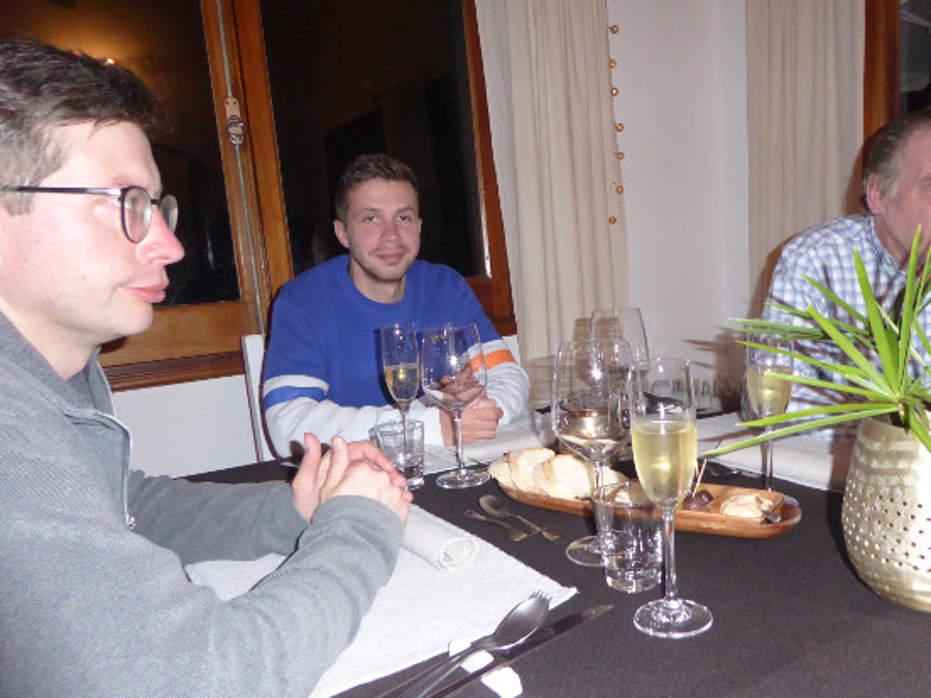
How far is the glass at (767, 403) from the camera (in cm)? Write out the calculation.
Edges: (767, 336), (767, 489)
Physical size ≈ 17.5 cm
Apparent size = 489 − 336 = 153 px
Focal length ≈ 780 px
Distance from the camera = focal length × physical size ÷ apparent size = 780 × 17.5 ÷ 153 = 89.2 cm
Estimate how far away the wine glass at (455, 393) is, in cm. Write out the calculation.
Edges: (451, 326), (459, 489)
Physical size ≈ 22.5 cm
Apparent size = √((459 − 451)² + (489 − 326)²) = 163 px
Distance from the camera = focal length × physical size ÷ apparent size = 780 × 22.5 ÷ 163 = 107.7 cm
